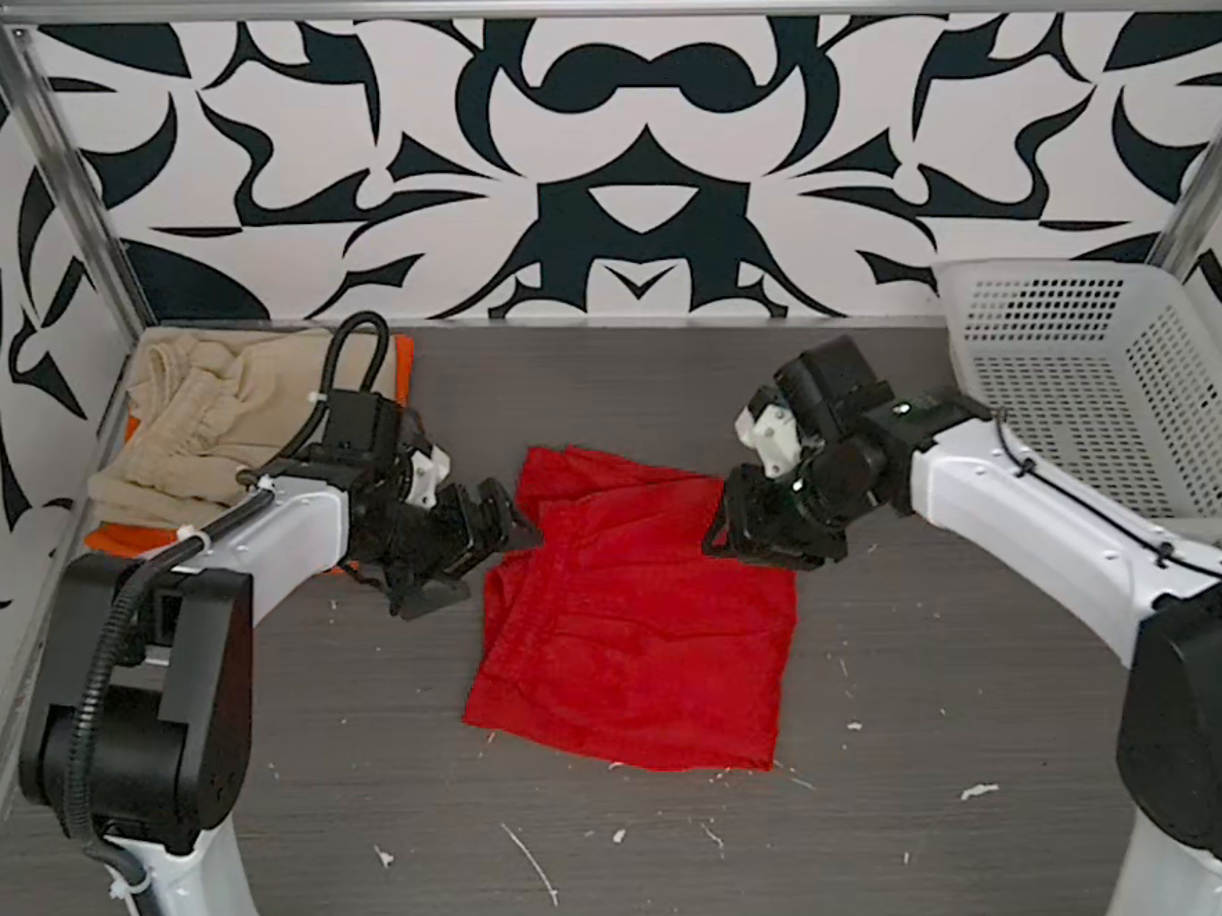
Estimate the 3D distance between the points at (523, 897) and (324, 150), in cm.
76.0
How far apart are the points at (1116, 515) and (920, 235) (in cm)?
70.1
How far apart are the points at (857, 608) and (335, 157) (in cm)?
71.3
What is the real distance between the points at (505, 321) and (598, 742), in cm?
56.7
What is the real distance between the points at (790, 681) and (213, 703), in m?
0.586
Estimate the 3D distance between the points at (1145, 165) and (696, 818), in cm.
84.2
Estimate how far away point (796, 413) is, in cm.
77.2
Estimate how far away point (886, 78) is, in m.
1.050
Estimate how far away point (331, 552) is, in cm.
70.3
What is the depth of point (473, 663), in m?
0.952
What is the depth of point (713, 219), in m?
1.180
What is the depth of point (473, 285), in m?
1.263
